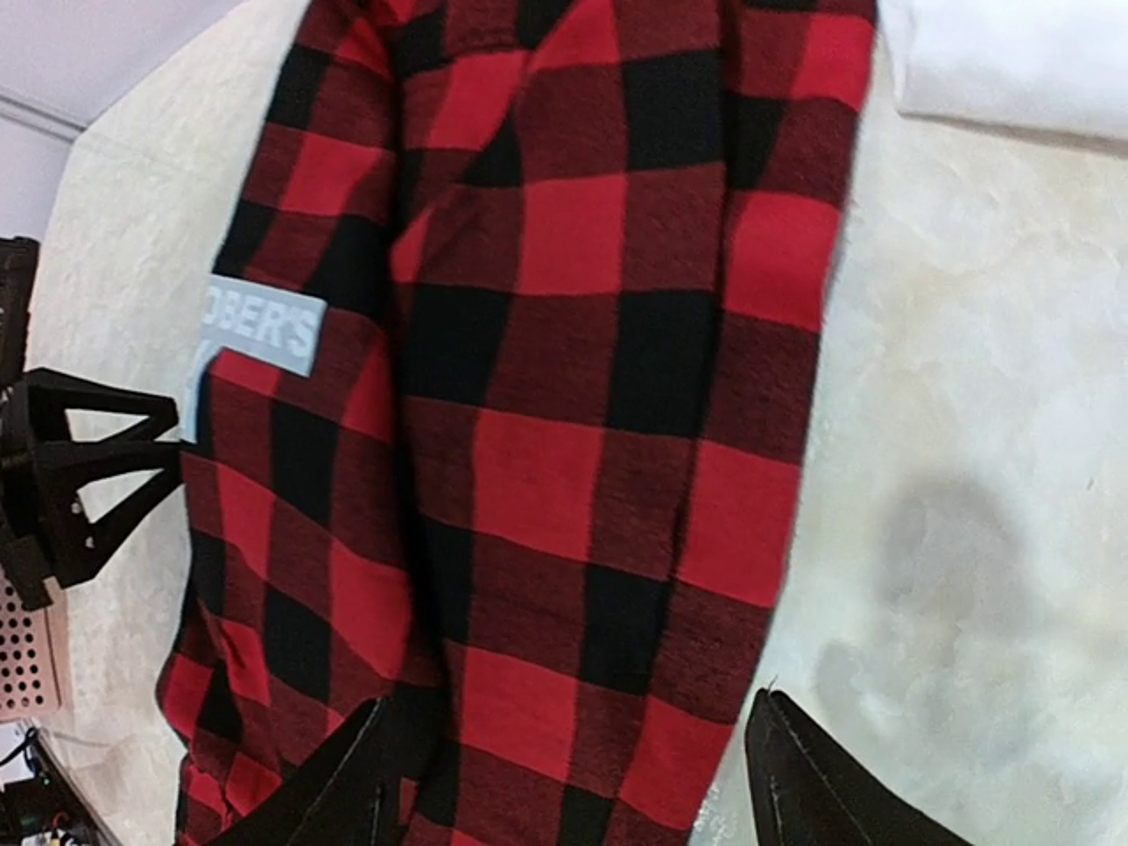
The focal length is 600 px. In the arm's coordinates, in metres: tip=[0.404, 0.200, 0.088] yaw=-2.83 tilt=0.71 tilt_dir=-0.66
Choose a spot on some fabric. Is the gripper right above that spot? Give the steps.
Fabric: pixel (942, 43)
Going straight down, the gripper lands at: (683, 642)
Error right in the image ≈ 0.095 m
Error up in the image ≈ 0.162 m
Image right, in the arm's axes = (cos(yaw), sin(yaw)) = (cos(-2.83), sin(-2.83)) = (-0.952, -0.307)
Image up, in the arm's axes = (-sin(yaw), cos(yaw)) = (0.307, -0.952)
Move = error right * image right + error up * image up = 0.095 * (-0.952, -0.307) + 0.162 * (0.307, -0.952) = (-0.041, -0.183) m
Goal = tip + move = (0.404, 0.200) + (-0.041, -0.183) = (0.363, 0.017) m
Distance to move = sqrt((-0.041)^2 + (-0.183)^2) = 0.188 m
Lined up (within 0.02 m)? 0.188 >= 0.02, so no
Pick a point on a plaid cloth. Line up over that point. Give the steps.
Plaid cloth: pixel (557, 212)
Going straight down, the gripper lands at: (683, 642)
Error right in the image ≈ -0.031 m
Error up in the image ≈ 0.129 m
Image right, in the arm's axes = (cos(yaw), sin(yaw)) = (cos(-2.83), sin(-2.83)) = (-0.952, -0.307)
Image up, in the arm's axes = (-sin(yaw), cos(yaw)) = (0.307, -0.952)
Move = error right * image right + error up * image up = -0.031 * (-0.952, -0.307) + 0.129 * (0.307, -0.952) = (0.069, -0.113) m
Goal = tip + move = (0.404, 0.200) + (0.069, -0.113) = (0.473, 0.087) m
Distance to move = sqrt(0.069^2 + (-0.113)^2) = 0.132 m
Lined up before the move (within 0.02 m)? 0.132 >= 0.02, so no
